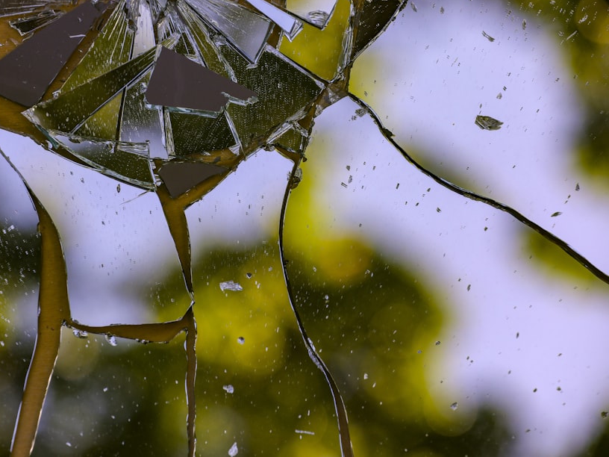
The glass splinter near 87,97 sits 14.2 cm from the camera.
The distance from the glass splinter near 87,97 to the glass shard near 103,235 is 3.5 cm.
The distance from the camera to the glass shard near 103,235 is 14.5 cm.
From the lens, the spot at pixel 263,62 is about 14.4 cm away.
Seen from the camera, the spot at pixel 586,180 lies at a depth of 14.6 cm.
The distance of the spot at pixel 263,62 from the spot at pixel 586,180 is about 8.8 cm.
